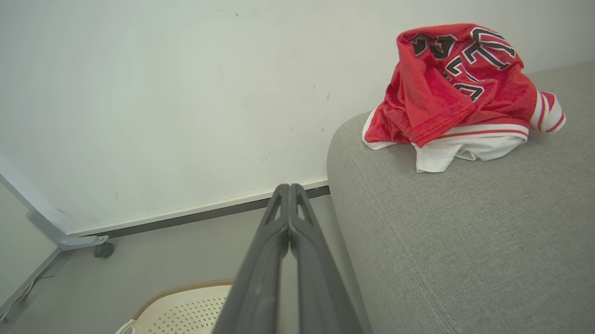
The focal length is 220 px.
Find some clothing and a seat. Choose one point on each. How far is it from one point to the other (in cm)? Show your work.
Clothing: pixel (458, 95), depth ≈ 26.1 cm
Seat: pixel (442, 240), depth ≈ 22.5 cm
Difference in the image plane ≈ 17.0 cm
Depth difference = 26.1 - 22.5 = 3.6 cm
Total distance = sqrt(difference in the image plane^2 + depth difference^2) = sqrt(17.0^2 + 3.6^2) = 17.4 cm
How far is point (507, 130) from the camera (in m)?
0.255
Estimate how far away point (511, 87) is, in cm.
25.2
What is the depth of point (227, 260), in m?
0.696
